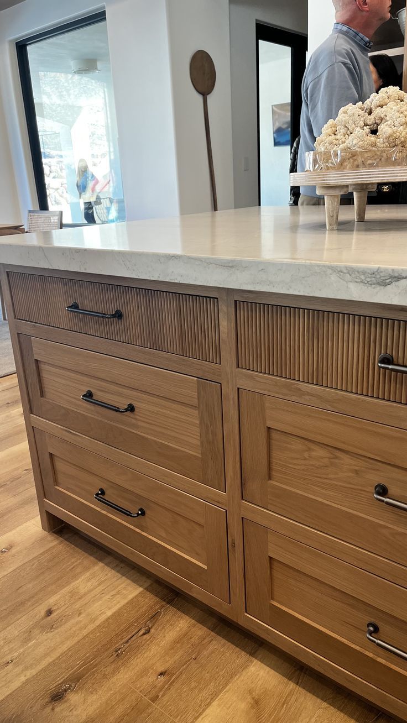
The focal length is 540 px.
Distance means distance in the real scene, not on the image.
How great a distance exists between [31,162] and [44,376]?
4809mm

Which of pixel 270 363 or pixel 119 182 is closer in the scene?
pixel 270 363

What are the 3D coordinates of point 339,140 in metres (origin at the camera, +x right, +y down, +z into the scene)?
(0.26, -0.43, 1.03)

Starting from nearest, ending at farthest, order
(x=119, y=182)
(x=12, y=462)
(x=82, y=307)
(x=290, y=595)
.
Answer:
(x=290, y=595), (x=82, y=307), (x=12, y=462), (x=119, y=182)

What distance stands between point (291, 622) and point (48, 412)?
0.80 m

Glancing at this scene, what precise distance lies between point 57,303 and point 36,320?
0.41 feet

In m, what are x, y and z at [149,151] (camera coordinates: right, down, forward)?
(-0.42, -1.61, 4.11)

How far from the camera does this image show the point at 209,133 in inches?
165

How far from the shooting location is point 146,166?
4.17 metres

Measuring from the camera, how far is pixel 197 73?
400 centimetres

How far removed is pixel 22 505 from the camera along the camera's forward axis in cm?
179

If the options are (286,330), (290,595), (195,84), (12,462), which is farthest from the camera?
(195,84)

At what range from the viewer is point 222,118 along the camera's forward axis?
14.2ft

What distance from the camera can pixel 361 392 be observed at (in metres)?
0.79

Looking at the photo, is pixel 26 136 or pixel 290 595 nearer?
pixel 290 595

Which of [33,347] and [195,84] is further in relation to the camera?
[195,84]

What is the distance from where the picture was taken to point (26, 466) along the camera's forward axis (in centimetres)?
204

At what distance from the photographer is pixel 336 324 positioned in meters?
0.79

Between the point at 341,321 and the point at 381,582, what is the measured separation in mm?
427

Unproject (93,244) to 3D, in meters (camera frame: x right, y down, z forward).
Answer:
(-0.24, -0.25, 1.16)

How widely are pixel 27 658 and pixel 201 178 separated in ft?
12.2

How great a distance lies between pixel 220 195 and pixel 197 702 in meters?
3.97

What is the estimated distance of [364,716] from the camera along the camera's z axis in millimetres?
1005
